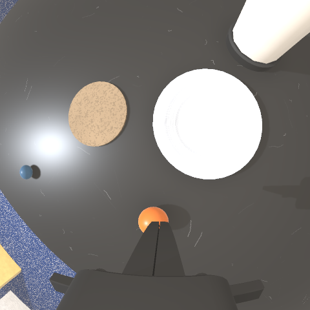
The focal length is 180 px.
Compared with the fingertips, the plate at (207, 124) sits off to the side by 2.2 inches right.
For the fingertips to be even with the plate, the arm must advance 4.9 inches.
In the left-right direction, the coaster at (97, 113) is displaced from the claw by 3.7 inches left.
